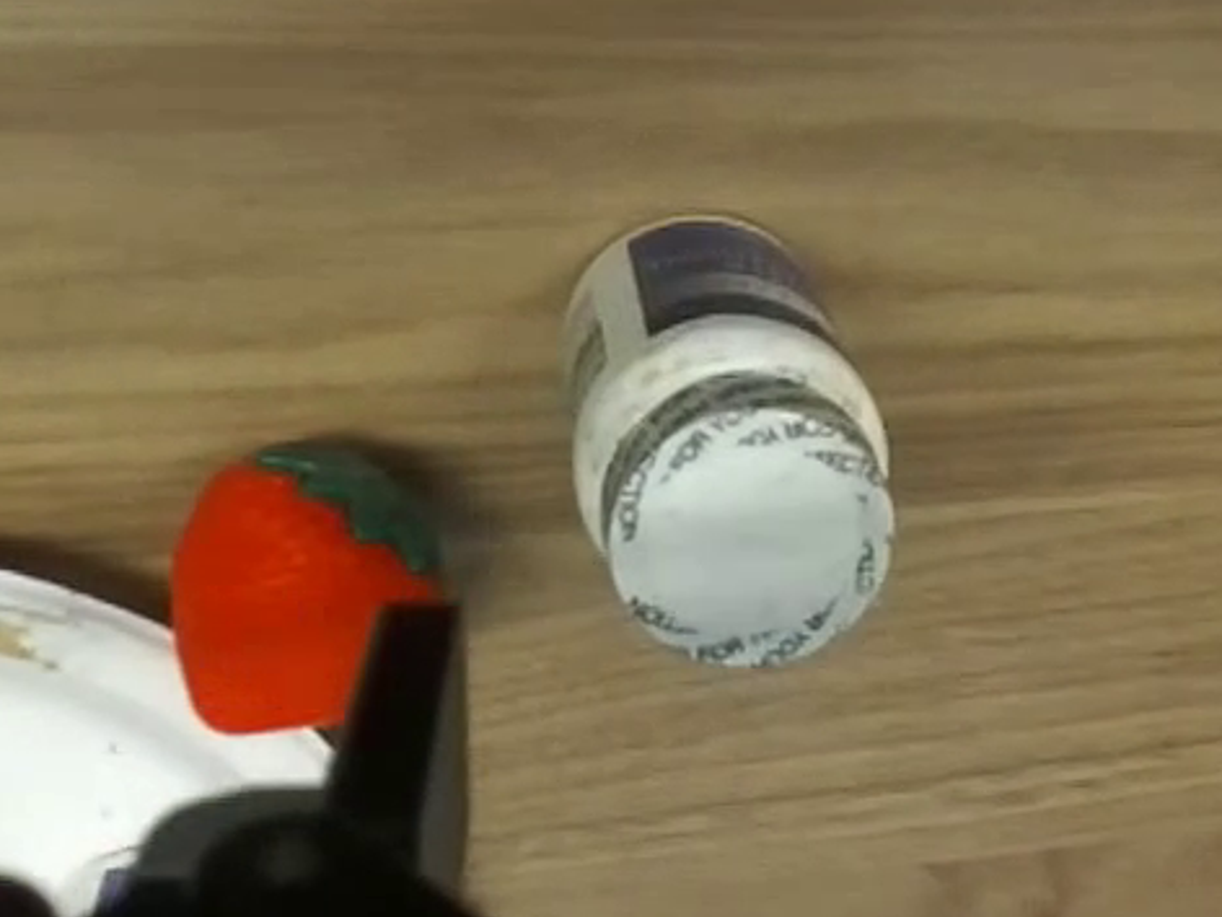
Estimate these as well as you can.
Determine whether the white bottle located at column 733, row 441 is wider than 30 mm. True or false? True.
